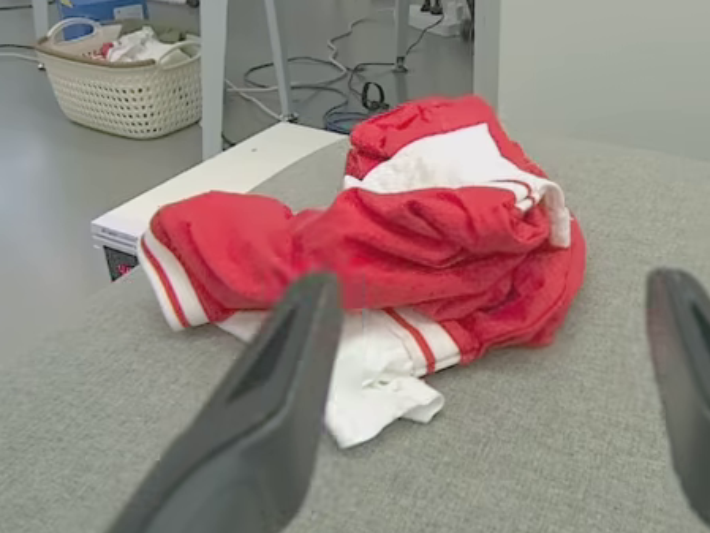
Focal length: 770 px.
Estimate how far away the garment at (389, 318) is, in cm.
29.5
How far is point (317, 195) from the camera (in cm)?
52.6
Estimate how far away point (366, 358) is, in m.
0.295
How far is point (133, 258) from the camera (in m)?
0.828
